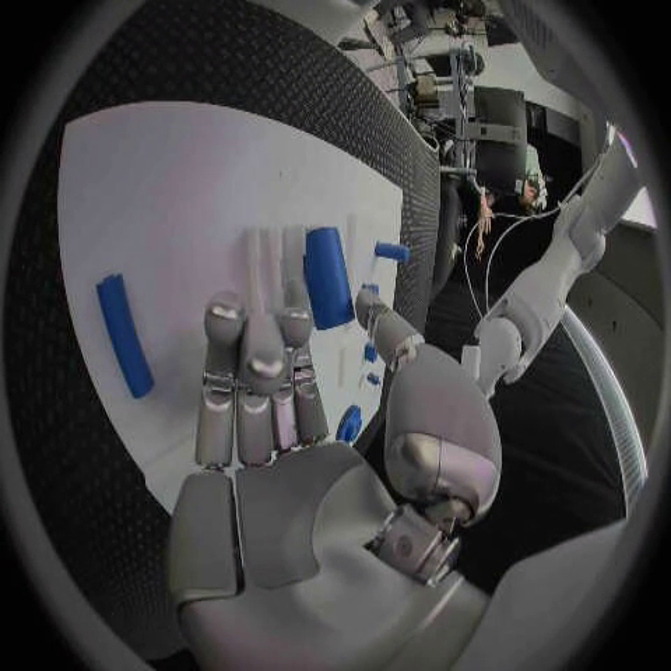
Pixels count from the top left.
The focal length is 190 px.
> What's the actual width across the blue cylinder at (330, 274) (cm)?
roughly 2.9cm
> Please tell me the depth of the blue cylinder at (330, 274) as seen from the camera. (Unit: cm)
roughly 13.1cm
